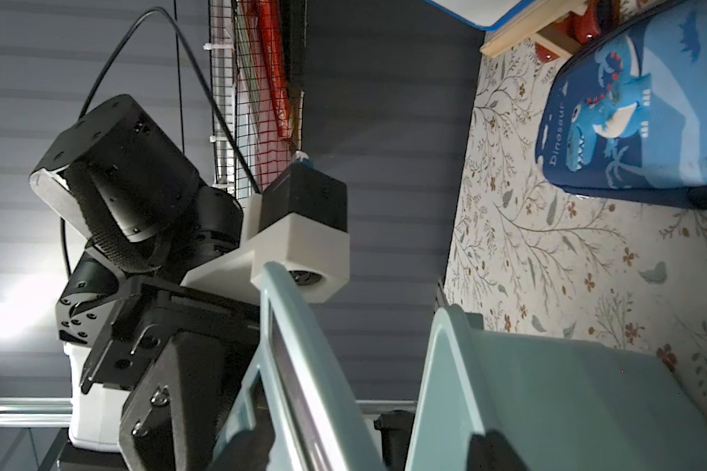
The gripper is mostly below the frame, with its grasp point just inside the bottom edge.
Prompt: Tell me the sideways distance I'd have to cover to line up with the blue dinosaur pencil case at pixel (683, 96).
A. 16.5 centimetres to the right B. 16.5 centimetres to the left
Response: A

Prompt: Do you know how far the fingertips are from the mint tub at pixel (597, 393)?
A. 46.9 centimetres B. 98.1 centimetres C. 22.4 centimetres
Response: C

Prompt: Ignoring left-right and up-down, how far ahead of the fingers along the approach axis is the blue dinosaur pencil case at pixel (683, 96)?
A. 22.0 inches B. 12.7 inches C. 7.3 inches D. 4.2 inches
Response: C

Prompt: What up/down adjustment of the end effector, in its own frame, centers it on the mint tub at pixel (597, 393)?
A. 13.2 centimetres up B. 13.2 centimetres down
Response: B

